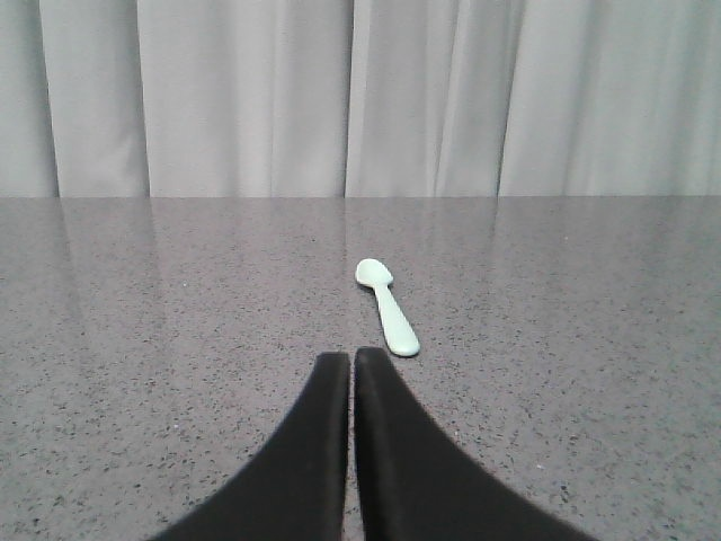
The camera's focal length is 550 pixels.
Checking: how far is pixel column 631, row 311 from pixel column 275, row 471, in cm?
About 45.7 centimeters
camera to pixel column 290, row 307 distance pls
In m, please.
About 0.455 meters
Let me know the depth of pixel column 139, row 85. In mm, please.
About 739 millimeters
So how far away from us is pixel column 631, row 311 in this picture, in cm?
About 46.1 centimeters
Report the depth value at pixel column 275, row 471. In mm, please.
About 74 millimeters
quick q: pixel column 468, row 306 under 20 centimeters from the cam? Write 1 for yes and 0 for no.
0
